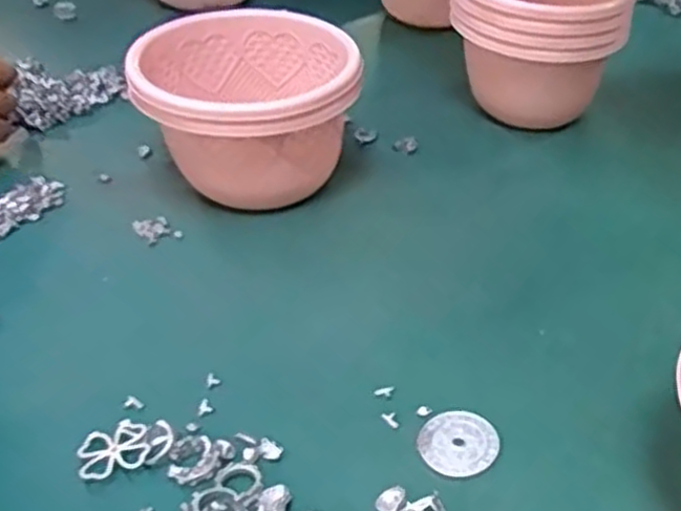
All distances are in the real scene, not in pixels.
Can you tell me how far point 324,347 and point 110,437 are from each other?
4.93 inches

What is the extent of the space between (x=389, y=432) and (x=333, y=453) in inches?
1.27

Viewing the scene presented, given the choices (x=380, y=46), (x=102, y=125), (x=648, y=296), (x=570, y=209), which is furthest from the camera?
(x=380, y=46)

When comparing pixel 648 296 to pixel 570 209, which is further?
pixel 570 209

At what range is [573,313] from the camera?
477mm

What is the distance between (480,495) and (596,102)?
0.454 m

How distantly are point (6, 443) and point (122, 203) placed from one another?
21.9 centimetres

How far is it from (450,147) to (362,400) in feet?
0.938

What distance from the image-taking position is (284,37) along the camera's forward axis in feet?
2.003

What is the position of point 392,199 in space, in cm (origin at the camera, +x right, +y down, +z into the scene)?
(4.3, -4.3, 58.8)

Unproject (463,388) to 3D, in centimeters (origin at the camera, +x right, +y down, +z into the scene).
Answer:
(7.3, 7.8, 43.6)

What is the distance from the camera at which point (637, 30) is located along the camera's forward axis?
2.678ft

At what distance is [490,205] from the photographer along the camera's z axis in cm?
57.6

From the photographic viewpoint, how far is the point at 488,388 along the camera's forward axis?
43.5 cm

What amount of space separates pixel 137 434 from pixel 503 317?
22.1 cm

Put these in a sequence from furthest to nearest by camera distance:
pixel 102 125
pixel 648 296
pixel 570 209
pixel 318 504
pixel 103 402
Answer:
1. pixel 102 125
2. pixel 570 209
3. pixel 648 296
4. pixel 103 402
5. pixel 318 504

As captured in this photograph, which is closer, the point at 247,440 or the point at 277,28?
the point at 247,440

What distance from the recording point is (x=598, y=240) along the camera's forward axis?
533 millimetres

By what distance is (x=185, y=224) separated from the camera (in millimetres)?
574

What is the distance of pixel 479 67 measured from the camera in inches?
24.72

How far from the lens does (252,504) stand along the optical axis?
0.378 meters

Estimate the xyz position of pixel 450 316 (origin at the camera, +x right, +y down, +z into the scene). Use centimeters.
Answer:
(7.2, 3.9, 48.4)

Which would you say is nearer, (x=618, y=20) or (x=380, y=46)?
(x=618, y=20)
